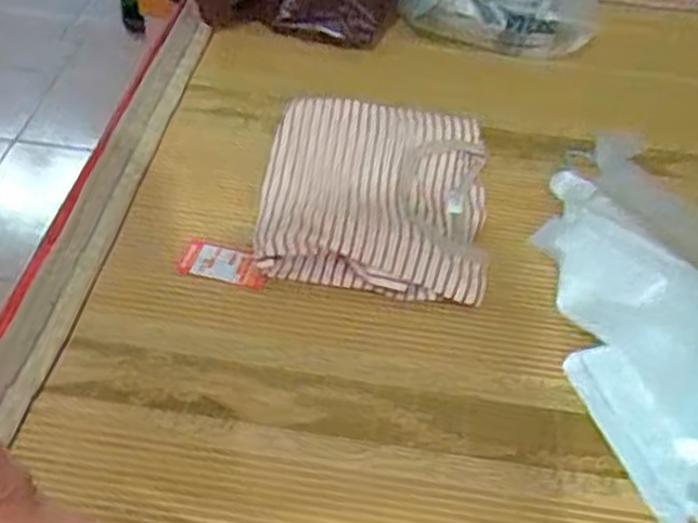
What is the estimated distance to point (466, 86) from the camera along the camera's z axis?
3.938 feet

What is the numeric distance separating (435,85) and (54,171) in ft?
3.059

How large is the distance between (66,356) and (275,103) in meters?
0.449

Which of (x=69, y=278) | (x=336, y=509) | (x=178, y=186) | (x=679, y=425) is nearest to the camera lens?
(x=336, y=509)

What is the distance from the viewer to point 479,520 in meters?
0.631

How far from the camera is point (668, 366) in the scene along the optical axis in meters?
0.738

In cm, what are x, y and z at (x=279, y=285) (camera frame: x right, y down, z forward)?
(-6.9, 2.4, 79.5)

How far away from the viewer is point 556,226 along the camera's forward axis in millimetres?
892

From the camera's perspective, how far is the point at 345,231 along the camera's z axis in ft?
2.573

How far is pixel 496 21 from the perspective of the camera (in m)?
1.138

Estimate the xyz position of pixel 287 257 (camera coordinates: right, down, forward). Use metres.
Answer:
(-0.060, -0.004, 0.779)

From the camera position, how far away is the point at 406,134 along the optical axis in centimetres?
97.6

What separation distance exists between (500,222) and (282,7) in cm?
46.4

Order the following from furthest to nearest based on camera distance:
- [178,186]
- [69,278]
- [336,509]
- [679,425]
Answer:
[178,186] > [69,278] > [679,425] > [336,509]

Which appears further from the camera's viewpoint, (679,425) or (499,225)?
(499,225)

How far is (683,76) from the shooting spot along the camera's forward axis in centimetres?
120.0

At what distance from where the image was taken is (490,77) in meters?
1.190

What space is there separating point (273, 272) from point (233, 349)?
0.092 meters

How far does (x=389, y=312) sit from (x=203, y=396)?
0.680 feet

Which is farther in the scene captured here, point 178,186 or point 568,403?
point 178,186

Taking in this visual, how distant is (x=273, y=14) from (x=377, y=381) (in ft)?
2.102

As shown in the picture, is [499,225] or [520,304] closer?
[520,304]

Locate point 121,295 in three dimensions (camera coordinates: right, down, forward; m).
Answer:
(-0.220, 0.033, 0.775)
